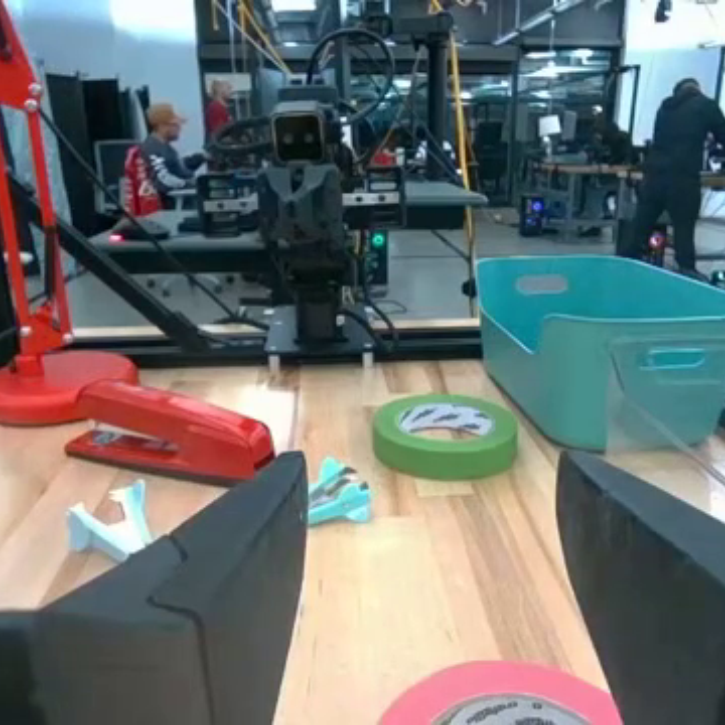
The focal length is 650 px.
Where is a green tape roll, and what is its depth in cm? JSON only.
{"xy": [478, 456], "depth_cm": 49.6}
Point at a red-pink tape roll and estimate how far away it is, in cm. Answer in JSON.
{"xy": [484, 693], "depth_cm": 27.8}
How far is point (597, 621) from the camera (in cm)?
9.1
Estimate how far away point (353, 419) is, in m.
0.607
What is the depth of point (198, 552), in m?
0.069
